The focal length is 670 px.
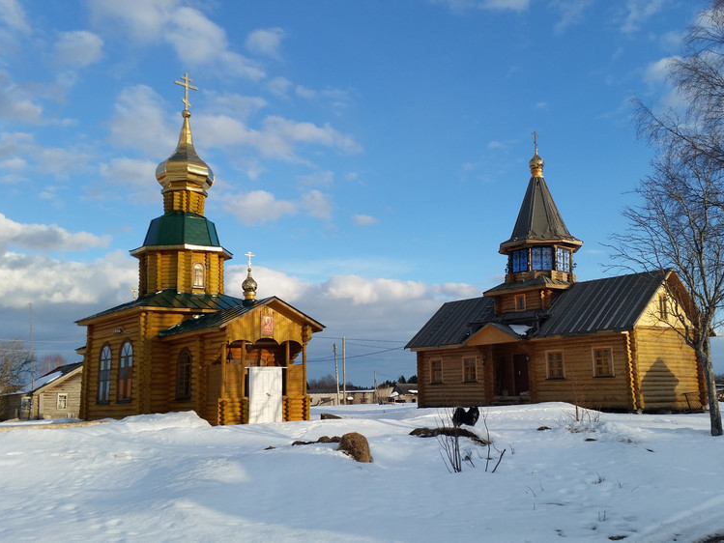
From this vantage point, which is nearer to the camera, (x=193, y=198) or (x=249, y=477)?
(x=249, y=477)

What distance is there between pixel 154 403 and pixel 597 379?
15.9 meters

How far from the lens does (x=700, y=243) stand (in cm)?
1586

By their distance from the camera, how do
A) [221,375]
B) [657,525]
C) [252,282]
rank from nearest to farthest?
[657,525]
[221,375]
[252,282]

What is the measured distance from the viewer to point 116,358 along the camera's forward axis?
993 inches

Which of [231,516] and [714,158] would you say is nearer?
[231,516]

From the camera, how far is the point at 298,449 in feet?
39.0

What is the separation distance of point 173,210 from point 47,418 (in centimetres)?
2291

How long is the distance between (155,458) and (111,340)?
1326 centimetres

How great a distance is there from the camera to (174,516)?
820 cm

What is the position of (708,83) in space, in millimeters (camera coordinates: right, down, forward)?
(8022, -4359, 15324)

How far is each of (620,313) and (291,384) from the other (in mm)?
11999

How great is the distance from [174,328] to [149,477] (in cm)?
1241

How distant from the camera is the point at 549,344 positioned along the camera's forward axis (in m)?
25.8

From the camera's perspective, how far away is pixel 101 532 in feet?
25.2

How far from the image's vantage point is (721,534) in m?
7.33

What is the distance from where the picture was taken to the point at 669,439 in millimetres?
14043

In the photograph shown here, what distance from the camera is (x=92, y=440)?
616 inches

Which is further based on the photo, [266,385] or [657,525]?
[266,385]

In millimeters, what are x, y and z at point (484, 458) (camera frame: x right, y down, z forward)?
(2171, 3307, 11750)

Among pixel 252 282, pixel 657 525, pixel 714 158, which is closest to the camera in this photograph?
pixel 657 525

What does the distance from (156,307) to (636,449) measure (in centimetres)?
1692

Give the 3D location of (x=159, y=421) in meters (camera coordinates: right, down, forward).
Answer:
(-6.04, 4.50, 20.03)
